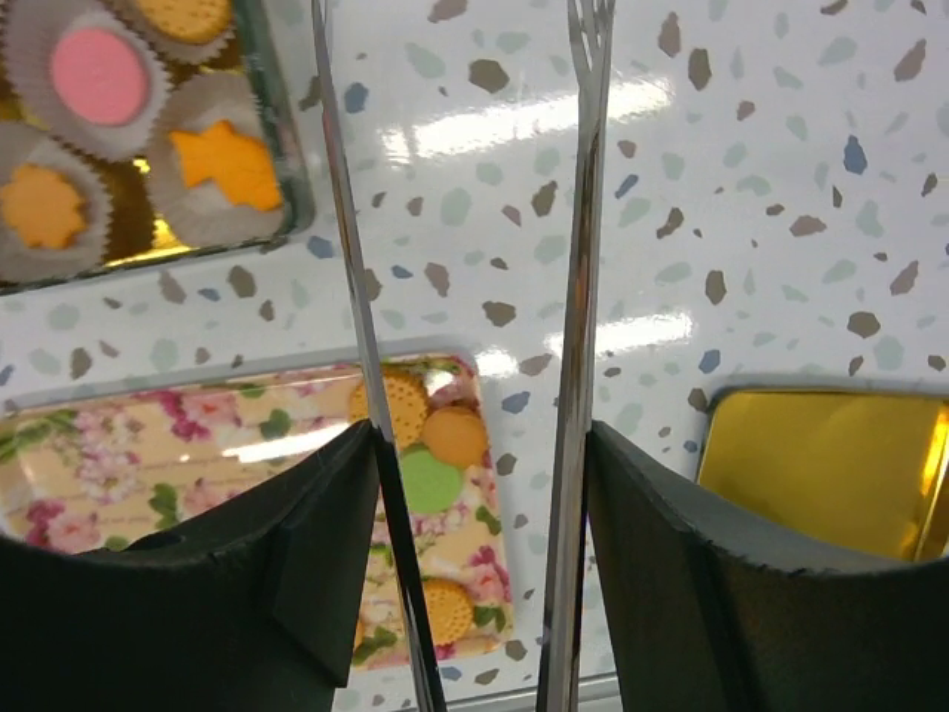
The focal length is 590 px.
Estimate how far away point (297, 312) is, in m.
0.337
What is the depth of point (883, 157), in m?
0.326
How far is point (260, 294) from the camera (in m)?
0.333
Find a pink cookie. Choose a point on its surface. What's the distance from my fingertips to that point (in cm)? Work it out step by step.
Where the fingertips would meet: at (480, 435), depth ≈ 14.9 cm
Pink cookie: at (100, 73), depth ≈ 28.0 cm
Ahead = object depth - fingertip depth = 28.0 - 14.9 = 13.1 cm
Right of the fingertips ≈ -18.6 cm
Down from the fingertips ≈ -16.0 cm
Distance = √(ahead² + right² + down²) = √(13.1² + (-18.6)² + (-16.0)²) = 27.8 cm
